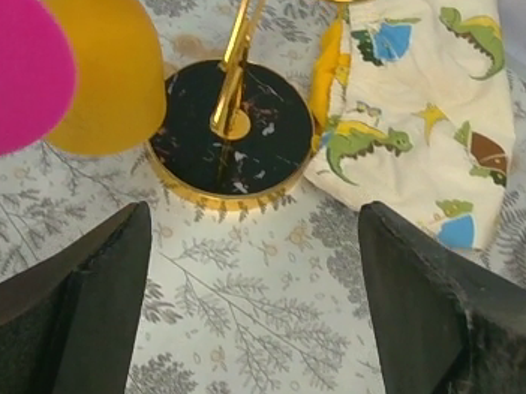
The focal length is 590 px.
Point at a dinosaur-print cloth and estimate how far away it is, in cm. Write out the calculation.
Position in the image: (418, 137)
Opposite edges: (316, 82), (513, 121)
Span in the image = √((513 − 316)² + (121 − 82)²) = 201 px
Actual span ≈ 18.7 cm
Depth = focal length × actual span / span in the image = 590 × 18.7 / 201 = 54.9 cm
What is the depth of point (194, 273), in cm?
46.7
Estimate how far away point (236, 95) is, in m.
0.497
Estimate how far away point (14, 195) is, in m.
0.482
